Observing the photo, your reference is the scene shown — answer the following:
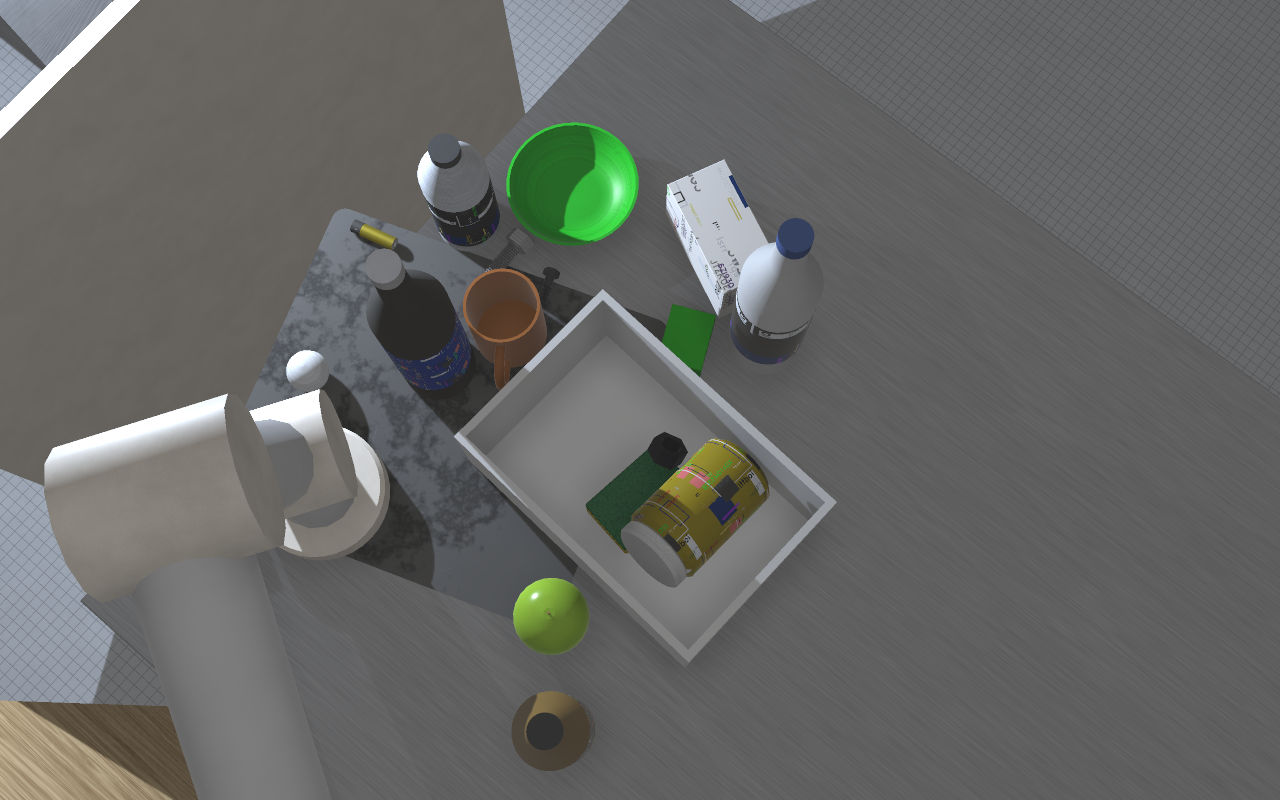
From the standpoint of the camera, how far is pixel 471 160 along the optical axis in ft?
4.11

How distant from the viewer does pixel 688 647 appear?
50.54 inches

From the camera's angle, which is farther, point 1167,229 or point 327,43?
point 1167,229

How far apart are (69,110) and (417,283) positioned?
0.47 metres

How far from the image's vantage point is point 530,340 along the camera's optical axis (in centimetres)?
129.8

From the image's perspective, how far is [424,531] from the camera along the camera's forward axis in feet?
4.32

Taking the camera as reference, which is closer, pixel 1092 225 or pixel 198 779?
pixel 198 779

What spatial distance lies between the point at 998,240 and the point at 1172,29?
4.198ft

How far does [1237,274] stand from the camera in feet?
7.49

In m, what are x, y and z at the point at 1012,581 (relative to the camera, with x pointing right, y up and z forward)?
(0.372, -0.181, 1.301)

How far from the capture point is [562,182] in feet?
4.60

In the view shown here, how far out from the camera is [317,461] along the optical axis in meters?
1.11

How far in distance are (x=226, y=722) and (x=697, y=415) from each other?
0.64 metres

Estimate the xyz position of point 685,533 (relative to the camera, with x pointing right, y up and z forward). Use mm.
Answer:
(42, -122, 1194)

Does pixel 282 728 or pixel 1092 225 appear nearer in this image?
pixel 282 728

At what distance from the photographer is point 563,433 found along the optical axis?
133.6 centimetres

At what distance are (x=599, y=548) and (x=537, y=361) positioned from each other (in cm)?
20.8
